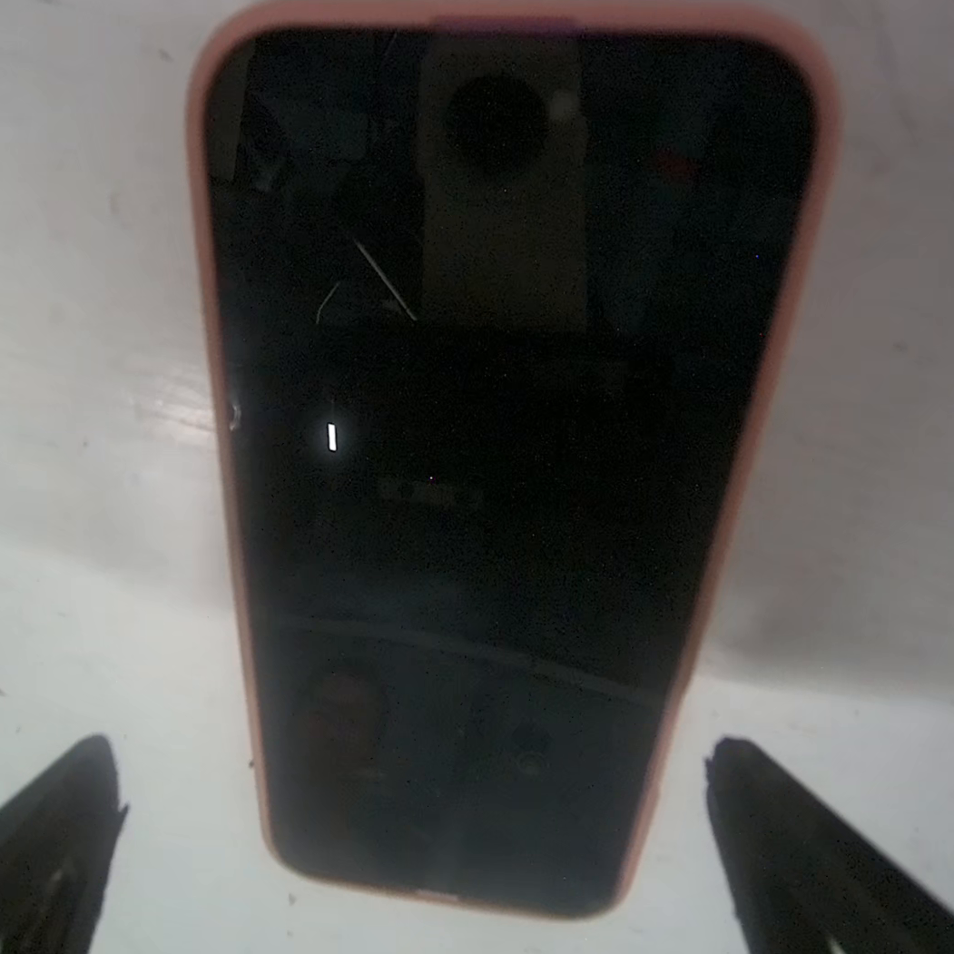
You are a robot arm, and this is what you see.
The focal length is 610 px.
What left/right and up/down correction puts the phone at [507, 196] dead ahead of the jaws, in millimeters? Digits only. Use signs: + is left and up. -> (-13, 77)
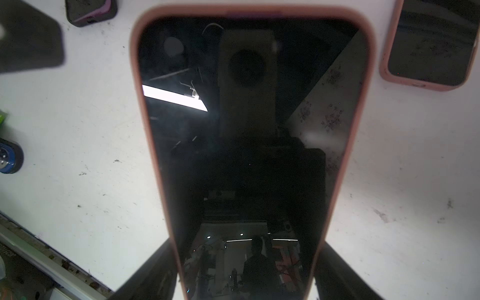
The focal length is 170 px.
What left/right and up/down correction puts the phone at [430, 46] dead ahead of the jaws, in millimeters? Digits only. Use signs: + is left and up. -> (-186, 99)
